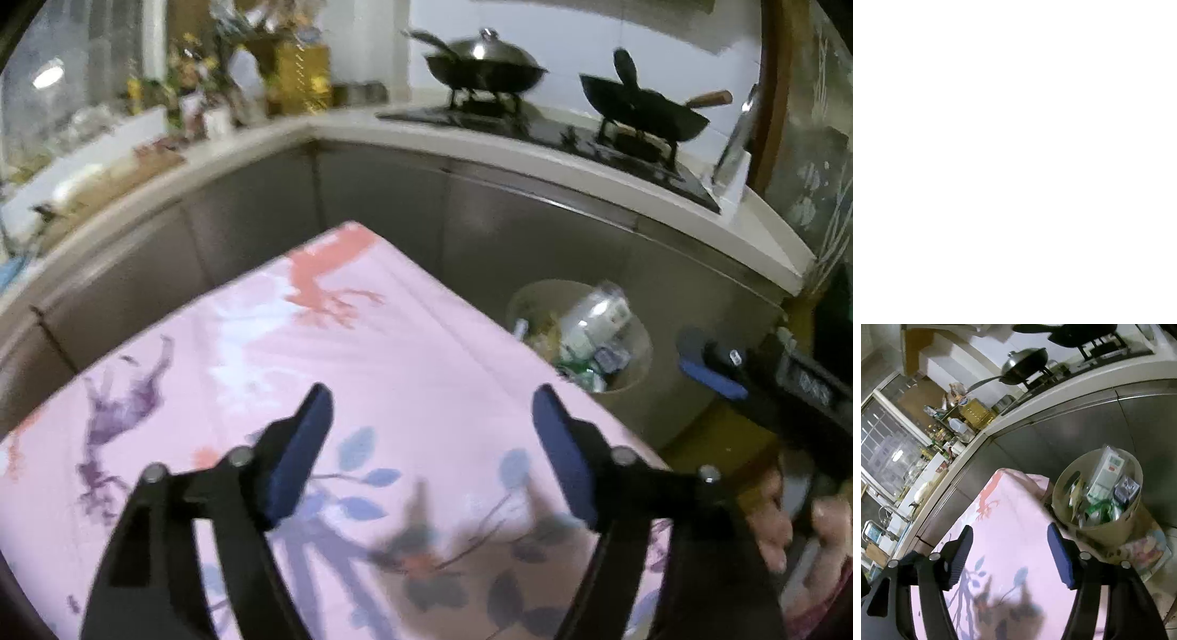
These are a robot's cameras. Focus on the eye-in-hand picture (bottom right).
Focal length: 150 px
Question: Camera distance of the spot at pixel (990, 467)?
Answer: 911 mm

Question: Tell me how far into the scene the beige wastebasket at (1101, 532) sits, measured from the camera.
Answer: 225 mm

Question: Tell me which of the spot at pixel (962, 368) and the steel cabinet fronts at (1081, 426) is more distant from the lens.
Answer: the spot at pixel (962, 368)

